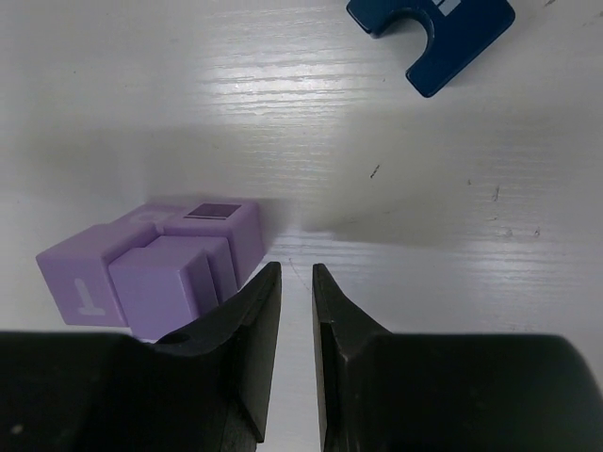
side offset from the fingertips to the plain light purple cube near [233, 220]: left by 2.5 centimetres
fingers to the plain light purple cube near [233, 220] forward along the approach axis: 1.4 centimetres
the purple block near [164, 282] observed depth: 11.7 centimetres
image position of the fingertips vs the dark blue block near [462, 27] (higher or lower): lower
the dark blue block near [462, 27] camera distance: 9.7 centimetres
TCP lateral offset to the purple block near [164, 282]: left by 4.0 centimetres
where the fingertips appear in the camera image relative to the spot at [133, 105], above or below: below
